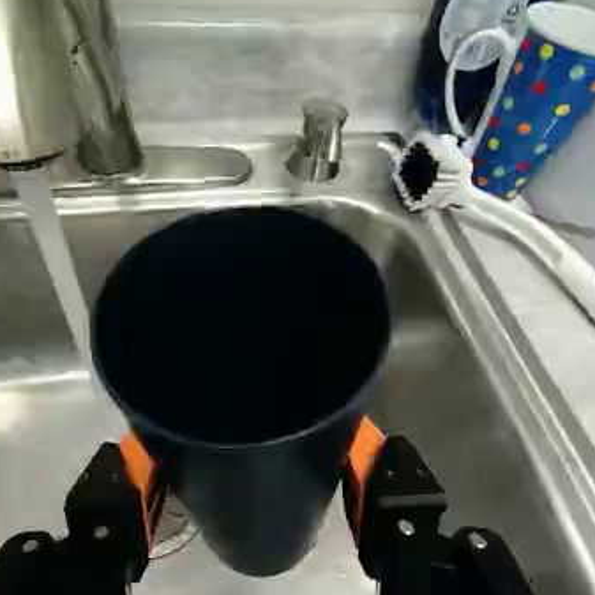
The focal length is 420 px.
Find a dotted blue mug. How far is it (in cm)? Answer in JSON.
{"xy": [572, 53], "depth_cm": 29.8}
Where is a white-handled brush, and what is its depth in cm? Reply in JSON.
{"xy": [431, 170], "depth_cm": 36.8}
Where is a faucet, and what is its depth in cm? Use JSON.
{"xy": [27, 80], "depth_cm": 13.7}
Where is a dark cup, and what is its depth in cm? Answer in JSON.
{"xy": [242, 318], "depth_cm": 16.5}
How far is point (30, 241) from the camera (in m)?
0.375
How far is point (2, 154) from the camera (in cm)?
13.5
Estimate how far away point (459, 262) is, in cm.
37.3
